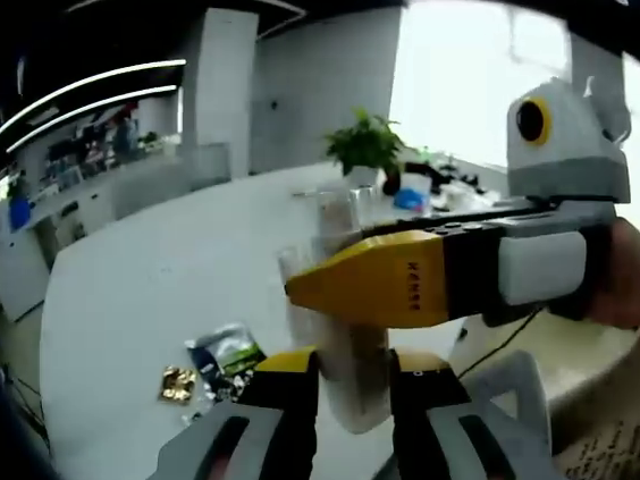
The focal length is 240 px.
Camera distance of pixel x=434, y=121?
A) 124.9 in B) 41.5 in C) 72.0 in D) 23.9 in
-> C) 72.0 in
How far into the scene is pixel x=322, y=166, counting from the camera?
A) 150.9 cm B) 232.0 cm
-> A) 150.9 cm
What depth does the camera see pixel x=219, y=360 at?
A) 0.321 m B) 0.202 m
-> A) 0.321 m
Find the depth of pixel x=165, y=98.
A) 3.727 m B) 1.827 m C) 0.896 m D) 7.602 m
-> A) 3.727 m
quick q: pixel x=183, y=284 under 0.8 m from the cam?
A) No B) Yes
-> B) Yes
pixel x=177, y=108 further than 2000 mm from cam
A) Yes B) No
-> A) Yes
